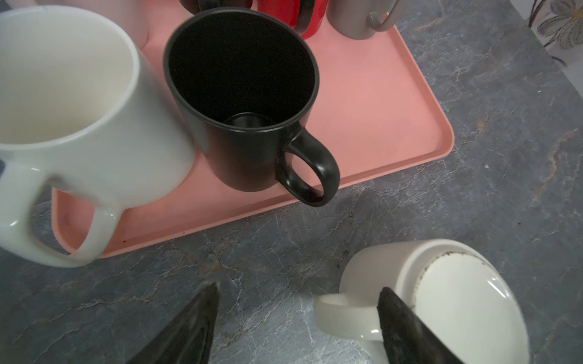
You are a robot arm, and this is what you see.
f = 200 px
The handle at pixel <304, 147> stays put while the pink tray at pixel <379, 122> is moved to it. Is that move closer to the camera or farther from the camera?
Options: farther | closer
closer
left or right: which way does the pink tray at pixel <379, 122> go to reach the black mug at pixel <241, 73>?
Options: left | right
left
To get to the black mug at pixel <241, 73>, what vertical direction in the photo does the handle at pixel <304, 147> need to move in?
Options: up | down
up
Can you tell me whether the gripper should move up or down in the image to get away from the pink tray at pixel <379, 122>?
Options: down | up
down
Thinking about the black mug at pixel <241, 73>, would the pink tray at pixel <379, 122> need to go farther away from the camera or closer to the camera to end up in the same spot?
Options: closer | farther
closer
